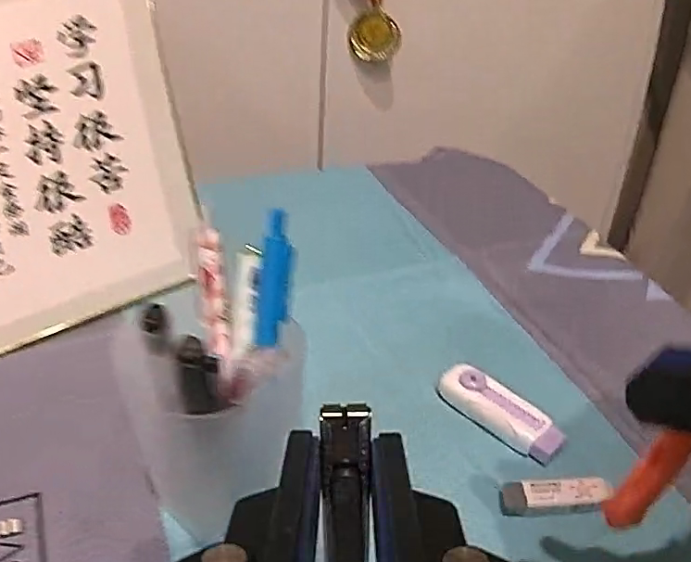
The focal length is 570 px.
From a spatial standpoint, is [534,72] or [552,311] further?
[534,72]

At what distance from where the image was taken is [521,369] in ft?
1.128

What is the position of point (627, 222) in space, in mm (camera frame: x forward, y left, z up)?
(975, -530, 115)

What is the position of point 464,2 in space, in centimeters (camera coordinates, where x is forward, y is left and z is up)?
(65.8, -15.1, 35.9)

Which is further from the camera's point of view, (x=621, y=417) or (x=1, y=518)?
(x=621, y=417)

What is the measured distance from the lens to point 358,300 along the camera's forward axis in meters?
0.392

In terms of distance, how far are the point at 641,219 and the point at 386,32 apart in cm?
63.2

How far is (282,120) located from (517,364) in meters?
0.465

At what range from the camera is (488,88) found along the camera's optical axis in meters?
0.740

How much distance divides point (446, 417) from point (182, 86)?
50.7 centimetres

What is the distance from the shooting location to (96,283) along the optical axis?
0.356 meters

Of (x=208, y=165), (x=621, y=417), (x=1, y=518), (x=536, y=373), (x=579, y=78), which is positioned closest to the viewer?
(x=1, y=518)

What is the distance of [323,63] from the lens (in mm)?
660

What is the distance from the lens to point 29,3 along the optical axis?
0.307 m

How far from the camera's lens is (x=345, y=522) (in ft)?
0.363

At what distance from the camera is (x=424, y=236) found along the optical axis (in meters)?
0.466

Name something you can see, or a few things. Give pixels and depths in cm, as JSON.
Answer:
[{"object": "cup", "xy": [239, 388], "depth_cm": 18.1}, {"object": "mat", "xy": [404, 293], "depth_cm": 40.2}]

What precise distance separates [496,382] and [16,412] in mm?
281
